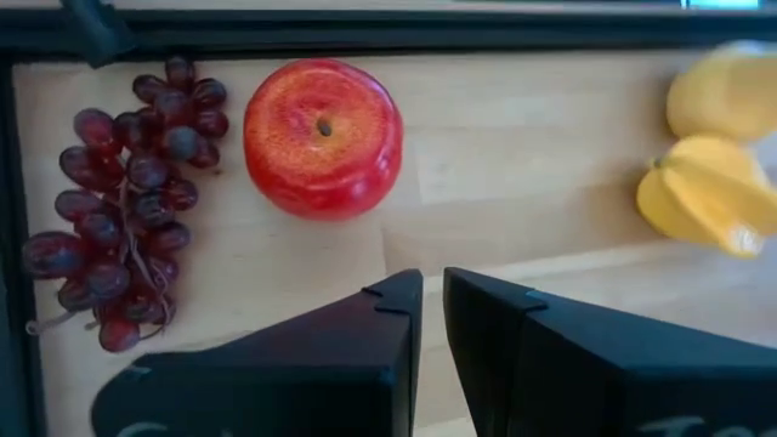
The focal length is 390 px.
Tell me the x, y and z of the red apple as seen from the camera, in mm, with x right, y down, z forward.
(-31, -42, 176)
